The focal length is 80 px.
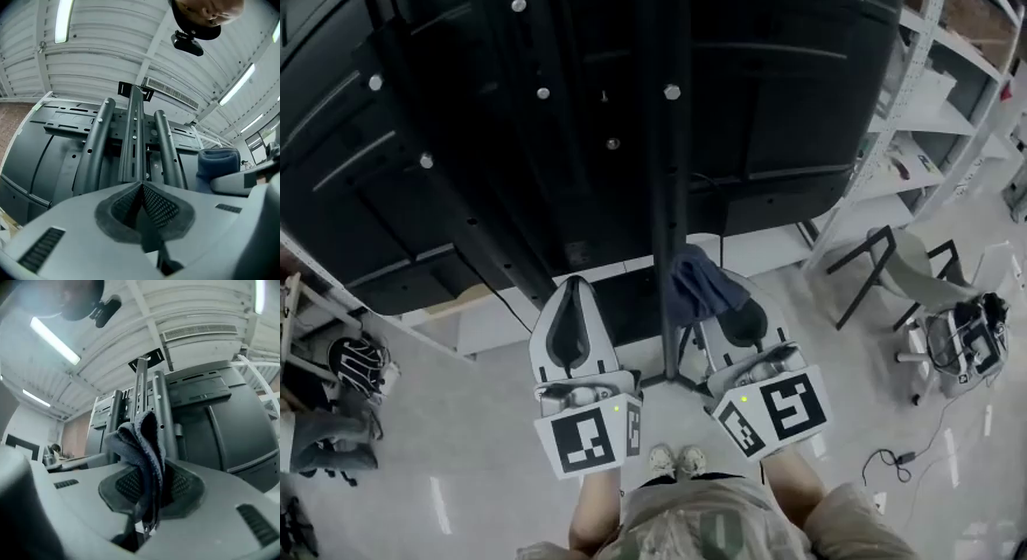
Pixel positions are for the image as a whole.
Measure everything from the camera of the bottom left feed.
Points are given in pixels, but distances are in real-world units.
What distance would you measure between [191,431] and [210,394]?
142mm

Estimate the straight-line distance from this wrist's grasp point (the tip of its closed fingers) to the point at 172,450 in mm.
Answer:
87

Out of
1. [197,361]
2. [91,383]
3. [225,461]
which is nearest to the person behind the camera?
[225,461]

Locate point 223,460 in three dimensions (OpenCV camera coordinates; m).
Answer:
(0.257, 0.132, 0.163)

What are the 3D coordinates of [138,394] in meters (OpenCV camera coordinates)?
(-0.010, -0.111, 0.354)

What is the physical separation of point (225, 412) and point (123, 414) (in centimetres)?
41.9

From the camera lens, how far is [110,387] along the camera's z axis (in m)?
2.30

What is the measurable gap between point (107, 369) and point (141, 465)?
2206 millimetres

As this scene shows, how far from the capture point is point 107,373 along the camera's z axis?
6.045 feet

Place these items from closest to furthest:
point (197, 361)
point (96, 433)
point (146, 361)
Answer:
point (146, 361), point (96, 433), point (197, 361)

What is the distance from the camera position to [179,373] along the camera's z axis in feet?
1.41

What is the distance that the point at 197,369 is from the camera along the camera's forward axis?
14.23 inches

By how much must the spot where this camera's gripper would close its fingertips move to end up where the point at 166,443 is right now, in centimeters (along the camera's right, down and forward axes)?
(4.9, 0.5, 7.2)

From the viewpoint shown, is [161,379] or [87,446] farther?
[87,446]

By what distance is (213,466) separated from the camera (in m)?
0.17

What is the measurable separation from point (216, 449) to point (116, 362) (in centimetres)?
207.0

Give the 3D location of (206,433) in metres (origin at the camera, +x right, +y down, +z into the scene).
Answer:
(0.226, 0.050, 0.225)

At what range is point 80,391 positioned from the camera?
2.41 meters

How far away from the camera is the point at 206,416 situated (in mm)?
245

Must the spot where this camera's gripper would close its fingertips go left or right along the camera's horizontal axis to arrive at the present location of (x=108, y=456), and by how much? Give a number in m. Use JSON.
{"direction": "left", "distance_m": 0.084}

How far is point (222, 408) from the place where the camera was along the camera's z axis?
220 millimetres

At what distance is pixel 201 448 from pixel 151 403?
0.24 metres

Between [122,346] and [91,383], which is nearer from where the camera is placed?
[122,346]

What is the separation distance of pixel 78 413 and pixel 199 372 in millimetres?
3976

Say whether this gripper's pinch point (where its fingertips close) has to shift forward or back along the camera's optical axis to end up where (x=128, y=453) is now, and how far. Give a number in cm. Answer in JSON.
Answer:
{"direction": "back", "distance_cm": 2.3}

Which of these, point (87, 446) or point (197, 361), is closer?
point (87, 446)

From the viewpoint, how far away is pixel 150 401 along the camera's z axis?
0.31 m
